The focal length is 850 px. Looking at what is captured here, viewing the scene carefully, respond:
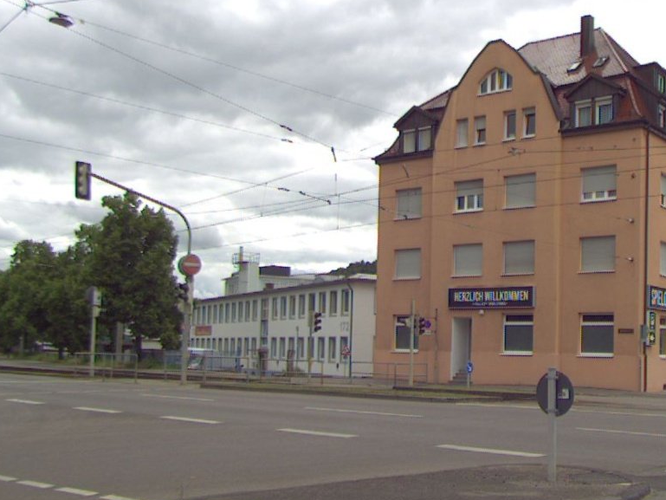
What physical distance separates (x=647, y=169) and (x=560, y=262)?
570cm

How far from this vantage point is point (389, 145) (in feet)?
156

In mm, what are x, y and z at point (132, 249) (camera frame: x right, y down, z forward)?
(-15518, 14, 69601)

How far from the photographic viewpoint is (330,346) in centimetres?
6446

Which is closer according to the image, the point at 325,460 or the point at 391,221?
the point at 325,460

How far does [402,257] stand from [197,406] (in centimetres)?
3128

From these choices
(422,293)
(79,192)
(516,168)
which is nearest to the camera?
(79,192)

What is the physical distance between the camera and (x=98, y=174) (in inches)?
998

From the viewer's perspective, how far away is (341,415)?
46.0 ft

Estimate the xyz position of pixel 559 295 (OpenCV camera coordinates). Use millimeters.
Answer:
(10800, 2013, 39430)

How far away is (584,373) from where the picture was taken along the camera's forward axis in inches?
1501

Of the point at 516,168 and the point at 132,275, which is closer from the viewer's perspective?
the point at 516,168

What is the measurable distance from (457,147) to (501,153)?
8.82ft

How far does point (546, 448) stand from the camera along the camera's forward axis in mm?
9654

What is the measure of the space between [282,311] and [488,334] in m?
32.8

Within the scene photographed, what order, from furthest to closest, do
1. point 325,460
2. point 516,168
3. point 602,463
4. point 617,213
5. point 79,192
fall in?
point 516,168 → point 617,213 → point 79,192 → point 325,460 → point 602,463

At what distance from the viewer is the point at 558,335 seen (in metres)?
39.3

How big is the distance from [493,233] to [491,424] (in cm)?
3040

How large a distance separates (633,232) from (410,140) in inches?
556

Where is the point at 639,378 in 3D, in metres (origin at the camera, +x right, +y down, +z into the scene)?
(13.88, 5.54, 36.96)

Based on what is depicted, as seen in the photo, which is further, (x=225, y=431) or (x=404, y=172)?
(x=404, y=172)

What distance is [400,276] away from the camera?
46087 millimetres

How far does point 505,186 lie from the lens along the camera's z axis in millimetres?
42080
